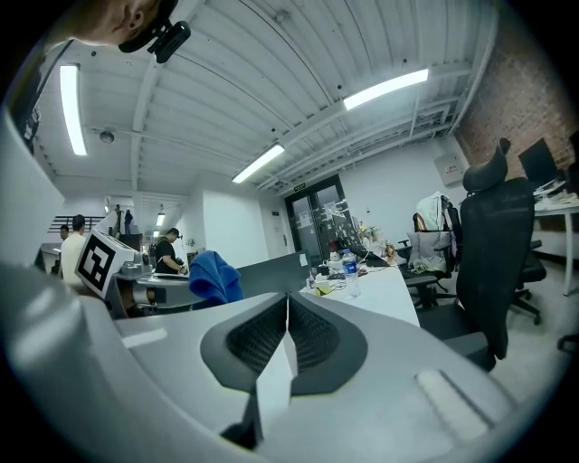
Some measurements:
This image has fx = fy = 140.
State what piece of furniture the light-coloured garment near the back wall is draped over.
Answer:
The light-coloured garment is draped over an office chair.
Need to know if the surface at (338, 276) is further from the camera than the surface at (405, 193).
Answer:
no
Range to the surface at (311, 169)?
Answer:
Estimated at 3.48 m.
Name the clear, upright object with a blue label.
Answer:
A plastic bottle
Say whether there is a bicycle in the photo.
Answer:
No, there isn't.
The cloth near (215, 278) or the surface at (330, 119), farther from camera?
Answer:
That would be the surface at (330, 119).
